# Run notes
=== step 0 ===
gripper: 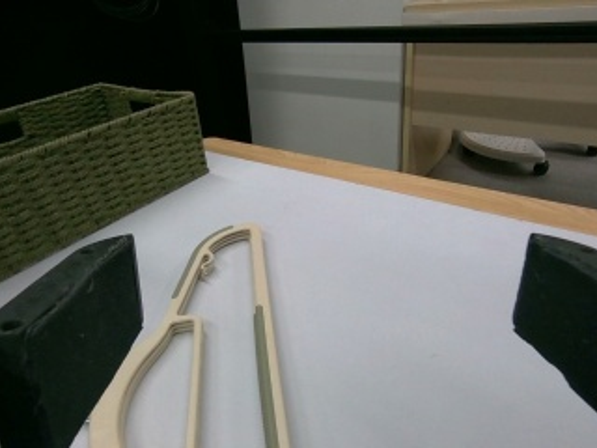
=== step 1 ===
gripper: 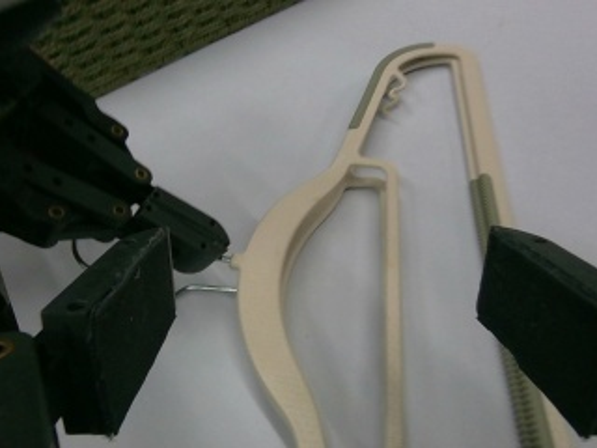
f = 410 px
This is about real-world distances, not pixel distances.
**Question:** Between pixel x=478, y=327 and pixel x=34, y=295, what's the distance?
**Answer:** 0.23 m.

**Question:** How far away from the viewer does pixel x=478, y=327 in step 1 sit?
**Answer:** 0.18 m.

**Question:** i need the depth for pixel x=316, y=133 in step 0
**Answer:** 1.78 m.

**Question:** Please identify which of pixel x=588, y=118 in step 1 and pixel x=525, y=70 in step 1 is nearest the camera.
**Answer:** Pixel x=588, y=118 in step 1.

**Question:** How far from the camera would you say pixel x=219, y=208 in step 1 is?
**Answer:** 0.24 m.

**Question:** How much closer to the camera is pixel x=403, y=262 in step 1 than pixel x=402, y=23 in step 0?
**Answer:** 1.16 m.

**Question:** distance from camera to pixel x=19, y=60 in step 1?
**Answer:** 0.15 m.

